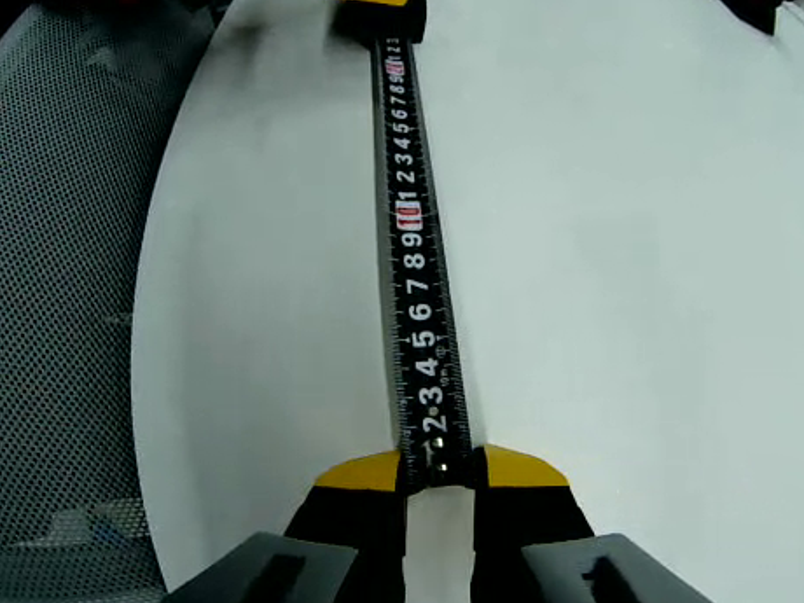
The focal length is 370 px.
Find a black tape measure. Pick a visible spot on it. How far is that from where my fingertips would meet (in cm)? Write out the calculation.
Where the fingertips would meet: at (450, 435), depth ≈ 12.5 cm
Black tape measure: at (434, 441), depth ≈ 10.7 cm
Ahead = object depth − fingertip depth = 10.7 − 12.5 = -1.8 cm
Right of the fingertips ≈ -0.6 cm
Down from the fingertips ≈ -0.7 cm
Distance = √(ahead² + right² + down²) = √((-1.8)² + (-0.6)² + (-0.7)²) = 2.0 cm
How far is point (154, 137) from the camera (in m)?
0.19
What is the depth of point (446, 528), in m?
0.12
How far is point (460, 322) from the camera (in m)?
0.14
